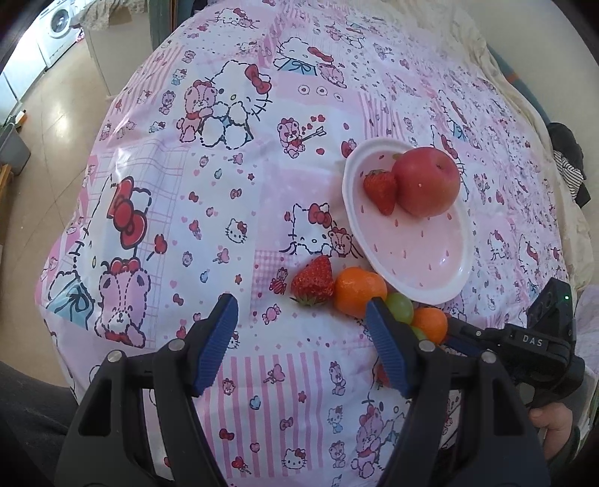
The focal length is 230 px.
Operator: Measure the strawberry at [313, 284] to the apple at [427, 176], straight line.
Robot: 157 mm
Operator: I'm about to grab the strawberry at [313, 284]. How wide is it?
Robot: 32 mm
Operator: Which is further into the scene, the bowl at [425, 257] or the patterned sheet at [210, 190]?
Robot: the bowl
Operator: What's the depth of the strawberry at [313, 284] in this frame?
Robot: 165 mm
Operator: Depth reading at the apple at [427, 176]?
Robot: 201 mm
